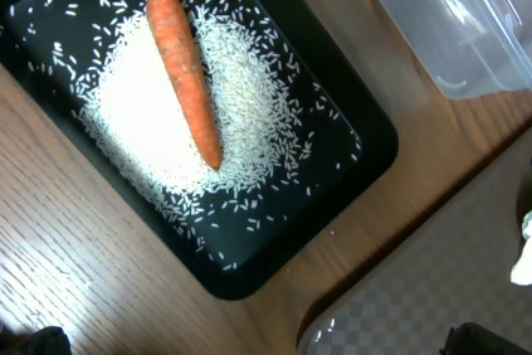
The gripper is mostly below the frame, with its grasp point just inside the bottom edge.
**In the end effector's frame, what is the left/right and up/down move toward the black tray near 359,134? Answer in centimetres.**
right 8.5 centimetres, down 2.7 centimetres

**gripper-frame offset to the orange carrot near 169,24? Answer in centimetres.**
left 6.1 centimetres, up 5.9 centimetres, forward 23.4 centimetres

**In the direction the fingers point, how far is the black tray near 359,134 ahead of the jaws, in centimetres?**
roughly 26.2 centimetres

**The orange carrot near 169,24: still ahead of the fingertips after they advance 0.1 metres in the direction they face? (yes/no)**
yes

